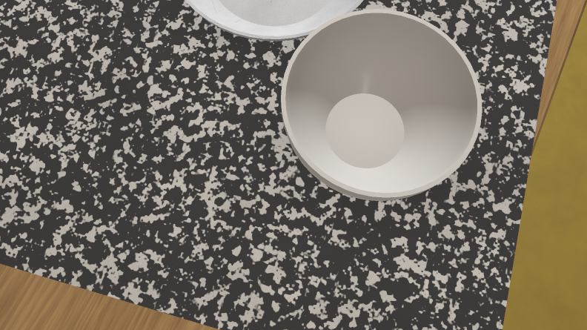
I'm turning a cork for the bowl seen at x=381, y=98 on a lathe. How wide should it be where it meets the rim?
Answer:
11cm
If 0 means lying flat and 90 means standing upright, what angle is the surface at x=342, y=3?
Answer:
46 degrees
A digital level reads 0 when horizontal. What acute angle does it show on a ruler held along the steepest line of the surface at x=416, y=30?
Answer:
86 degrees
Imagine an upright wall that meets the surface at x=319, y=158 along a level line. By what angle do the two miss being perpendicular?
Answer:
51 degrees
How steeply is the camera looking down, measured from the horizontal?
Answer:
76 degrees
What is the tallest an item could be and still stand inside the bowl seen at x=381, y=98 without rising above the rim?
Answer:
6cm
